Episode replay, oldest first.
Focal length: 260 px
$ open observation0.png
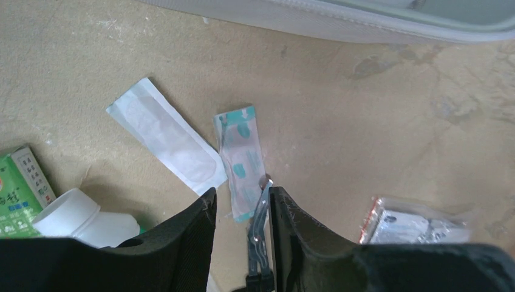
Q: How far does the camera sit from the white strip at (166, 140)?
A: 6.7 inches
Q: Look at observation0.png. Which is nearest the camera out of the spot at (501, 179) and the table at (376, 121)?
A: The table at (376, 121)
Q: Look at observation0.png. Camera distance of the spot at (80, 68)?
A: 5.9 inches
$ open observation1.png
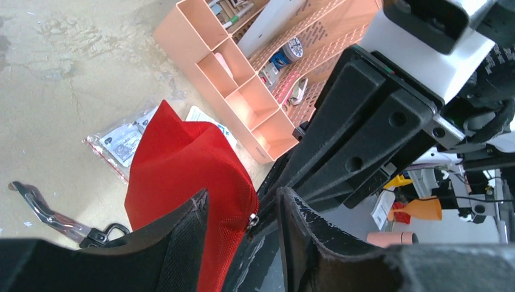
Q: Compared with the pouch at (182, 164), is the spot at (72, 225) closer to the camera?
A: No
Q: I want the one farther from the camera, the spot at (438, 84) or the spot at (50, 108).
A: The spot at (50, 108)
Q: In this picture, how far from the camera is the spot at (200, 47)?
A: 16.6 inches
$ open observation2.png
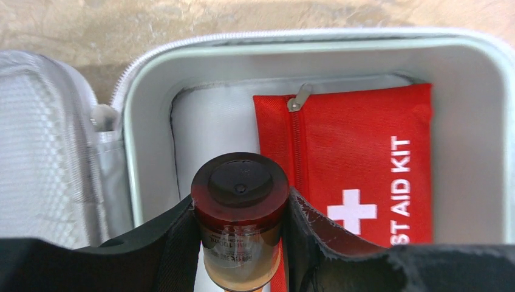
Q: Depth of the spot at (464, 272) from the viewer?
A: 1.3 inches
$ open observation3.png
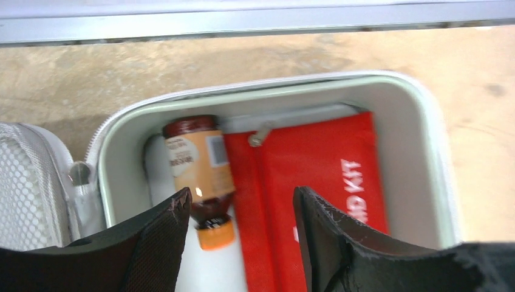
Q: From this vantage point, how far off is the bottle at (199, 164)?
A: 7.3 inches
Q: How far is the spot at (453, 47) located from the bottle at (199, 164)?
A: 11.4 inches
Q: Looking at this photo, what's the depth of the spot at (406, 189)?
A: 8.3 inches
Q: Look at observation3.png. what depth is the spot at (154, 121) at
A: 7.0 inches
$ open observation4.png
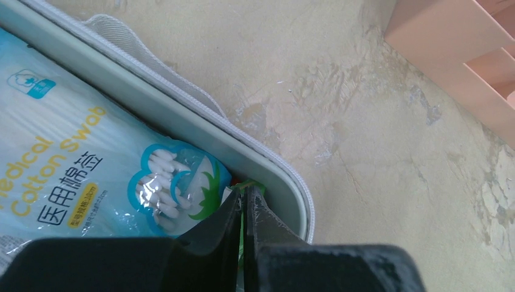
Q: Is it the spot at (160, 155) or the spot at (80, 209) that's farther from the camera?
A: The spot at (160, 155)
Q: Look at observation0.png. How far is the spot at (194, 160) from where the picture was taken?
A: 7.1 inches
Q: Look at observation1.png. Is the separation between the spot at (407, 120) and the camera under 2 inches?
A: No
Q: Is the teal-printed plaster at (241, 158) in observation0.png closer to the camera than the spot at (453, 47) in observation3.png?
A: Yes
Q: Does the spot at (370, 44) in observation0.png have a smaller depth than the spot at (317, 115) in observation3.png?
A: Yes
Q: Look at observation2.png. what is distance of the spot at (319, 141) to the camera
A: 7.6 inches
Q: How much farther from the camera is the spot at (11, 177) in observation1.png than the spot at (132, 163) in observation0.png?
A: 4.3 inches
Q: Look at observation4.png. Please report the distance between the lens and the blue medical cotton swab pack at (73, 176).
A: 5.1 inches
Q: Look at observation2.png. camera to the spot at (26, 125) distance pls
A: 4.9 inches
